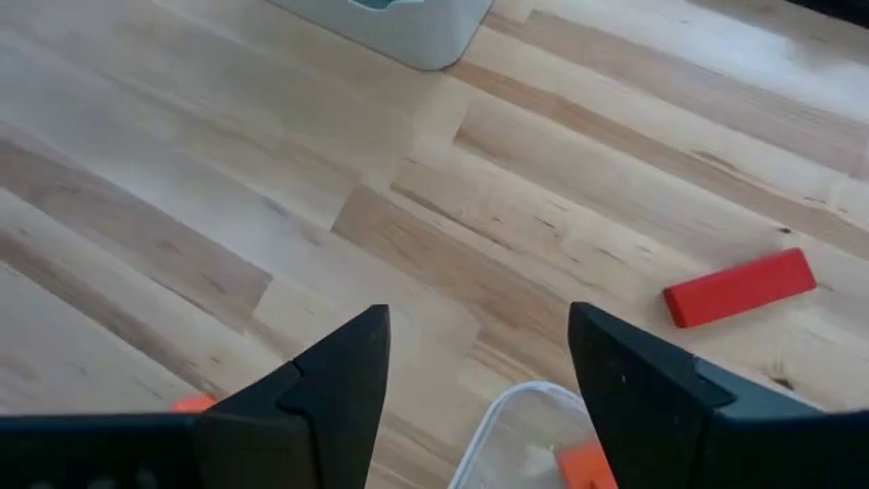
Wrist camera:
If the orange block at (x=584, y=463) were exchanged with the longer red block at (x=716, y=296), would the orange block at (x=584, y=463) have to travel leftward in the camera's view? -> No.
Switching this landscape shot to portrait by rotating it 90 degrees to the left, is the orange block at (x=584, y=463) below or above the longer red block at (x=716, y=296)? -> Below.
